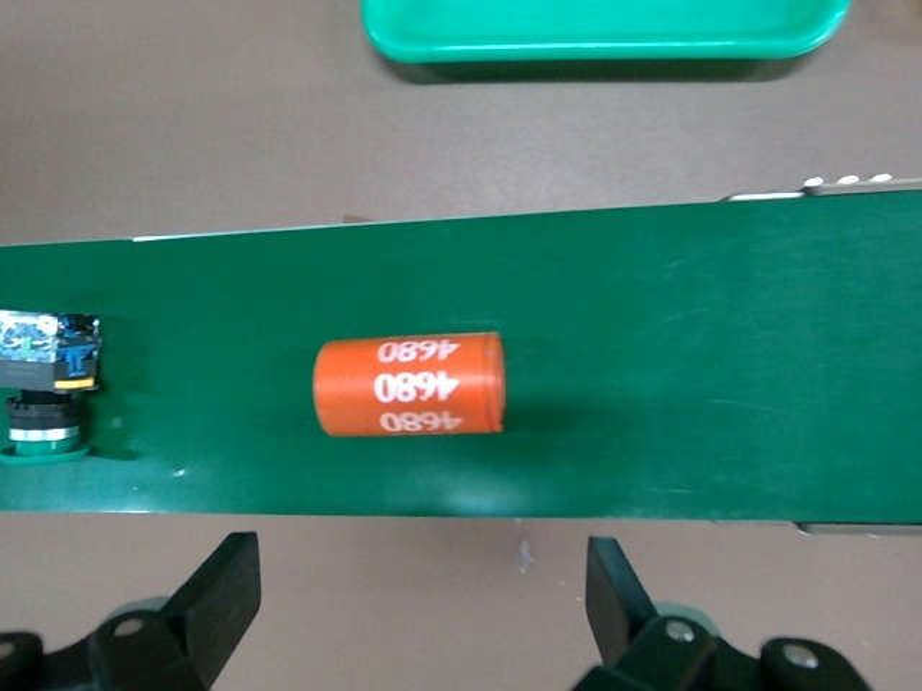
After turning the image 90 degrees clockwise, is the orange cylinder located at (411, 385) above or below the green-capped button located at (45, 405)? Return JSON.
=> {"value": "below"}
To tow the green-capped button located at (45, 405) farther from the orange cylinder located at (411, 385), which way should the robot drag it, left or right? Return JSON.
=> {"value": "left"}
